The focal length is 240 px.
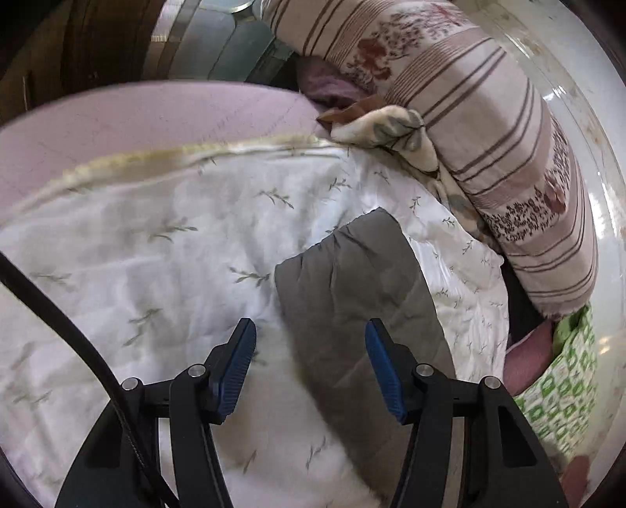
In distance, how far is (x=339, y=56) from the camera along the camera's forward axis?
0.702 feet

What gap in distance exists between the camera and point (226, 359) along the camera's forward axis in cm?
8.3

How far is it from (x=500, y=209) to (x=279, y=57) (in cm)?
58.5

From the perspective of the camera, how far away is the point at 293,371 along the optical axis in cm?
12.3

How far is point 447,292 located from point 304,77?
1.013ft

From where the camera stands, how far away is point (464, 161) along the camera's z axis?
0.770 ft

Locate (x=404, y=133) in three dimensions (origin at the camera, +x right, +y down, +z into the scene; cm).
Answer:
(8.8, -12.2, 19.3)

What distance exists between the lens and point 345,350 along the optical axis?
0.436 ft

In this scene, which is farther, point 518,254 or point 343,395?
point 518,254

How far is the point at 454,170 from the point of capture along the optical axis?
0.248 m

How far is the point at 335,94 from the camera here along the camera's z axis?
21.1 cm

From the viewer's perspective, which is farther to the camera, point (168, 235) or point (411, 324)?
point (411, 324)

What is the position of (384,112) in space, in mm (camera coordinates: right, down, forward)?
(64, -130, 174)

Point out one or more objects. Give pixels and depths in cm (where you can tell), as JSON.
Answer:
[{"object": "long striped pillow", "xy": [509, 176], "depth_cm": 20.9}, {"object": "white leaf-print quilt", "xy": [157, 254]}, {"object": "pink sheet", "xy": [137, 117]}]

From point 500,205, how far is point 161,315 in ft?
1.215

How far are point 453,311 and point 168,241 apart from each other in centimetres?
24.5

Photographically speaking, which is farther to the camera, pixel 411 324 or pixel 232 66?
pixel 232 66

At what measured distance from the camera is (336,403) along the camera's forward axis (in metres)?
0.124
